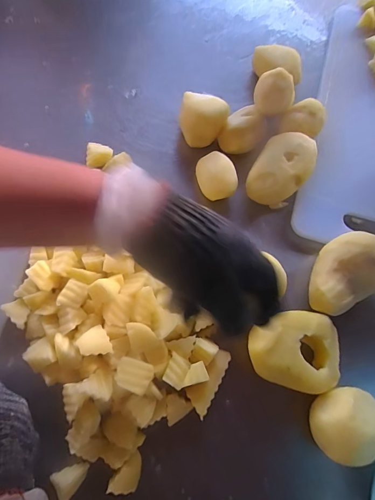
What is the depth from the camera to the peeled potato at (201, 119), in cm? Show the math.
Edges: (203, 94), (203, 147)
Real size parallel to the image plane ~ 7.0 cm
Apparent size = 147 - 94 = 53 px
Focal length ~ 330 px
Distance from the camera = focal length * real size / apparent size = 330 * 7.0 / 53 = 43.6 cm
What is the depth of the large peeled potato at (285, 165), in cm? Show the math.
Edges: (304, 134), (260, 204)
Real size parallel to the image plane ~ 10.4 cm
Apparent size = sqrt((304 - 260)**2 + (204 - 134)**2) = 83 px
Distance from the camera = focal length * real size / apparent size = 330 * 10.4 / 83 = 41.3 cm
